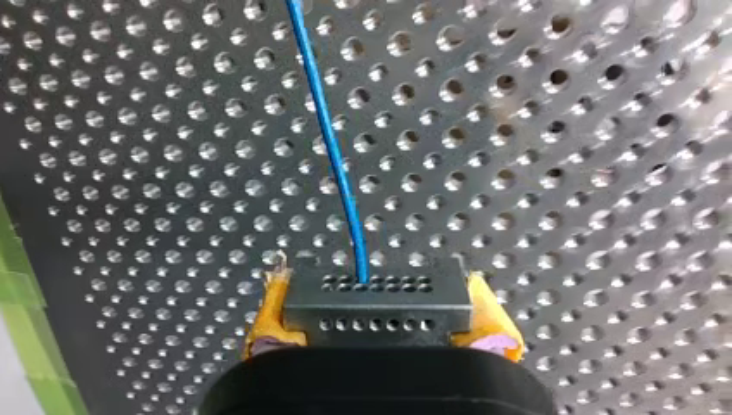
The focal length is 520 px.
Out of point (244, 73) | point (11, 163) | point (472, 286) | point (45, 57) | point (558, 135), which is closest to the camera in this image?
point (472, 286)

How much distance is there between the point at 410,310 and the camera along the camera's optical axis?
11.2cm

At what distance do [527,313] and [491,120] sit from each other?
100 millimetres

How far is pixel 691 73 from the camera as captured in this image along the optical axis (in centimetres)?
19.1

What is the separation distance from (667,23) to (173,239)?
0.251 metres

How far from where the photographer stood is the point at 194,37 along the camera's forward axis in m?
0.232

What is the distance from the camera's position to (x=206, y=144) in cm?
25.5

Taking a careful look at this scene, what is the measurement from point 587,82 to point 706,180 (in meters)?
0.062

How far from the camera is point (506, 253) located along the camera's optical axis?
242 mm

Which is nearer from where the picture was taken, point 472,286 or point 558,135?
point 472,286

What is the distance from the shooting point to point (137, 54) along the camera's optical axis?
0.242 meters

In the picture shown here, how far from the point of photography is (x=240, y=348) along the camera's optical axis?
0.314 meters

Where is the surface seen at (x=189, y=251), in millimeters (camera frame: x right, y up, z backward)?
(-99, -16, -289)

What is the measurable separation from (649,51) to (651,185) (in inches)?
2.12

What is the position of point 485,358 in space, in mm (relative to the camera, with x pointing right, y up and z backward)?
(19, -22, -83)

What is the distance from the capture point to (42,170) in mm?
288

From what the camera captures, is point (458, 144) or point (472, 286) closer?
point (472, 286)

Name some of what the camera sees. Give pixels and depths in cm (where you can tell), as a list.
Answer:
- perforated metal table [560,173]: 22.2 cm
- thin blue cable [334,146]
